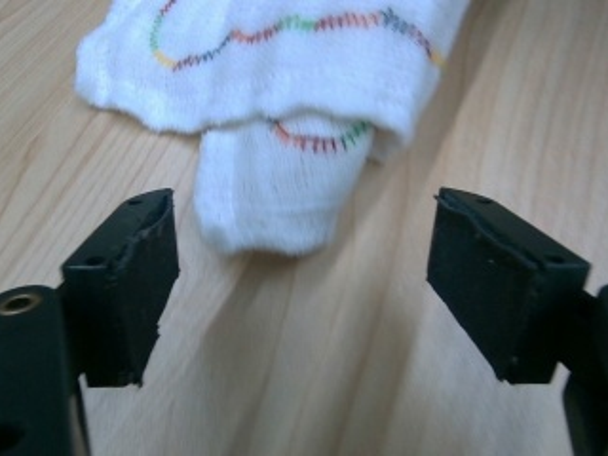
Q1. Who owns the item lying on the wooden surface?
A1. Can't tell from the photo

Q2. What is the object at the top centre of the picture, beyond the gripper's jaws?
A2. A white cloth with colourful stitching

Q3. Estimate the distance between the camera and the spot at [109, 166].
A3. About 5.5in.

Q4. Give me the range from the camera to the cloth located at [280, 185].
A4. About 4.4in.

Q5. Please tell me the depth of the spot at [472, 171] as seen from the camera.
A5. About 5.5in.

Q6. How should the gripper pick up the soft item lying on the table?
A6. Close the jaws gently around a fold of the fabric and lift it slowly.

